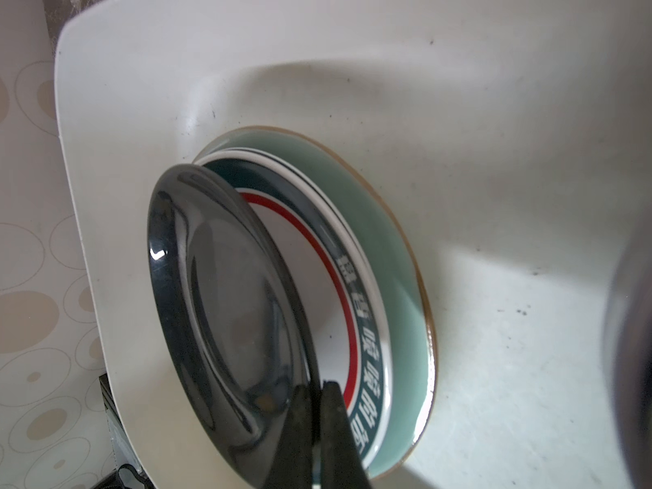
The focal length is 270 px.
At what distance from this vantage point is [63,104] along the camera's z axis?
0.141 metres

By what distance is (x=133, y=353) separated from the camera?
0.207 meters

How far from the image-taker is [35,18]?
381 mm

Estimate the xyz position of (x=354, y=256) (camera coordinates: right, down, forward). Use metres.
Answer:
(0.011, 0.004, 0.104)

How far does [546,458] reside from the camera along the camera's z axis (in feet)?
0.360

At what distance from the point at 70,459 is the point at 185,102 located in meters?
0.804

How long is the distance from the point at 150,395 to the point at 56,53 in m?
0.217

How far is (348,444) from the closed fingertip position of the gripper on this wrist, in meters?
0.030

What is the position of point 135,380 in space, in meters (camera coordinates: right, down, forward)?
(-0.150, 0.100, 0.210)

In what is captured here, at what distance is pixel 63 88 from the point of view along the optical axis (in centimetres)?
13.6

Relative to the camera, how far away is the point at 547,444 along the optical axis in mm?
109

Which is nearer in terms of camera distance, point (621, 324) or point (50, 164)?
point (621, 324)

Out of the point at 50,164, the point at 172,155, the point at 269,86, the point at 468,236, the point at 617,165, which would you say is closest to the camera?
the point at 617,165

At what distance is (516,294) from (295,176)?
9.4 centimetres

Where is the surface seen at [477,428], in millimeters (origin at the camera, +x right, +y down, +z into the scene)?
(67, 76, 123)

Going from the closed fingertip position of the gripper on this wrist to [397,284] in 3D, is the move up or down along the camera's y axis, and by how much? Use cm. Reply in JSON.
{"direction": "up", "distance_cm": 3.6}

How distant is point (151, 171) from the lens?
0.605 feet

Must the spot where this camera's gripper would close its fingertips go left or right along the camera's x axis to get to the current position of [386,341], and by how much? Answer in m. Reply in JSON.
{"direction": "right", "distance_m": 0.027}

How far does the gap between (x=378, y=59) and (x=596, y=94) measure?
72 mm

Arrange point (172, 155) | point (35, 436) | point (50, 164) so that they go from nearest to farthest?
point (172, 155)
point (50, 164)
point (35, 436)

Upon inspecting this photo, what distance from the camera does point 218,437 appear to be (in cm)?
15.4

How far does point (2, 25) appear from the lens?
14.13 inches

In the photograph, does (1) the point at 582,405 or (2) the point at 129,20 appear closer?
(1) the point at 582,405

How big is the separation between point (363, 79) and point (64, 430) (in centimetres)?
83.3

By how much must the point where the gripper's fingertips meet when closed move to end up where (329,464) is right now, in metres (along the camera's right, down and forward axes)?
(0.005, -0.004, -0.033)

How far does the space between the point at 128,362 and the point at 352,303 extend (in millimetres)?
199
